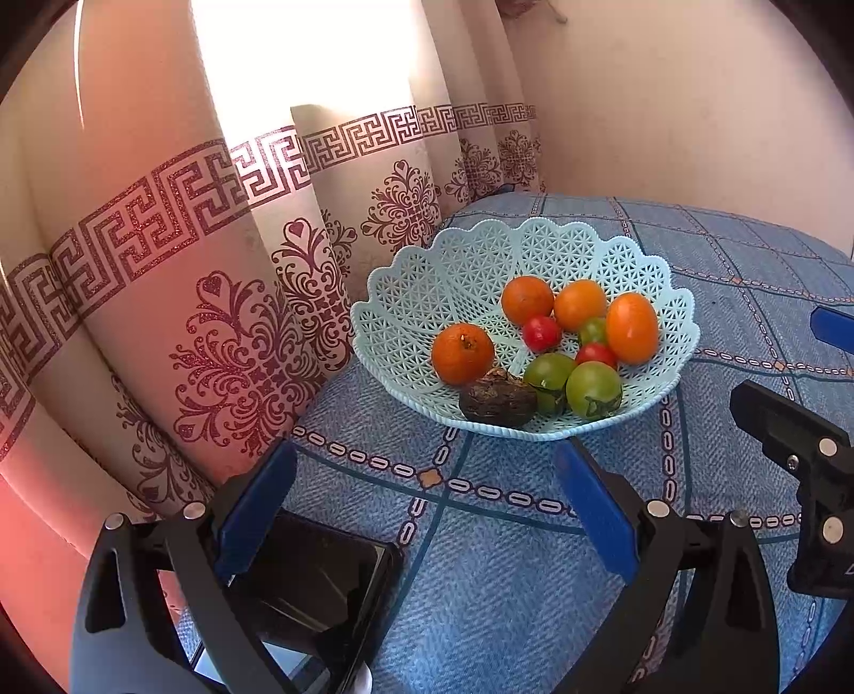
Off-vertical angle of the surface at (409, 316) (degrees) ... 45 degrees
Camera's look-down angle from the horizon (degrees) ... 39 degrees
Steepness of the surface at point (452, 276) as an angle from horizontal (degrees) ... 48 degrees
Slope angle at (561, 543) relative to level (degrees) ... 0 degrees
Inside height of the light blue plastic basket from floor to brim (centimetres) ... 5 centimetres
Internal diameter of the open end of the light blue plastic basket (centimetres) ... 21 centimetres
